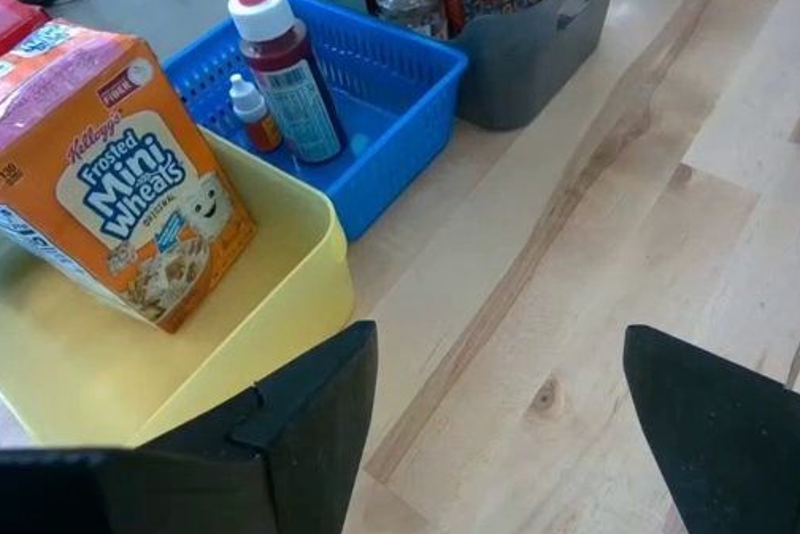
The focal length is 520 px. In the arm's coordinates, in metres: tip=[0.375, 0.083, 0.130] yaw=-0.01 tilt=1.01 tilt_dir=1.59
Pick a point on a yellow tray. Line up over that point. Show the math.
Yellow tray: at (99, 379)
Where the gripper would land: (497, 487)
Gap right in the picture ≈ -0.190 m
Gap up in the picture ≈ 0.051 m
Picture right, in the arm's axes = (cos(yaw), sin(yaw)) = (cos(-0.01), sin(-0.01)) = (1.000, -0.010)
Picture up, in the arm's axes = (-sin(yaw), cos(yaw)) = (0.010, 1.000)
Move = gap right · picture right + gap up · picture up = -0.190 · (1.000, -0.010) + 0.051 · (0.010, 1.000) = (-0.189, 0.053) m
Target = tip + move = (0.375, 0.083) + (-0.189, 0.053) = (0.186, 0.136) m
Length of the move = √((-0.189)² + 0.053²) = 0.196 m
Already lined up (within 0.02 m)? 0.196 ≥ 0.02, so no
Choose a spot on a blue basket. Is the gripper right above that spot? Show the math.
Blue basket: at (392, 72)
Where the gripper would land: (497, 487)
Gap right in the picture ≈ -0.051 m
Gap up in the picture ≈ 0.213 m
Picture right, in the arm's axes = (cos(yaw), sin(yaw)) = (cos(-0.01), sin(-0.01)) = (1.000, -0.010)
Picture up, in the arm's axes = (-sin(yaw), cos(yaw)) = (0.010, 1.000)
Move = gap right · picture right + gap up · picture up = -0.051 · (1.000, -0.010) + 0.213 · (0.010, 1.000) = (-0.049, 0.214) m
Target = tip + move = (0.375, 0.083) + (-0.049, 0.214) = (0.326, 0.297) m
Length of the move = √((-0.049)² + 0.214²) = 0.220 m
Lined up (within 0.02 m)? 0.220 ≥ 0.02, so no
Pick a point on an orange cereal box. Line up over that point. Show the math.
Orange cereal box: at (81, 164)
Where the gripper would land: (497, 487)
Gap right in the picture ≈ -0.146 m
Gap up in the picture ≈ 0.086 m
Picture right, in the arm's axes = (cos(yaw), sin(yaw)) = (cos(-0.01), sin(-0.01)) = (1.000, -0.010)
Picture up, in the arm's axes = (-sin(yaw), cos(yaw)) = (0.010, 1.000)
Move = gap right · picture right + gap up · picture up = -0.146 · (1.000, -0.010) + 0.086 · (0.010, 1.000) = (-0.145, 0.087) m
Target = tip + move = (0.375, 0.083) + (-0.145, 0.087) = (0.230, 0.170) m
Length of the move = √((-0.145)² + 0.087²) = 0.169 m
Already lined up (within 0.02 m)? 0.169 ≥ 0.02, so no
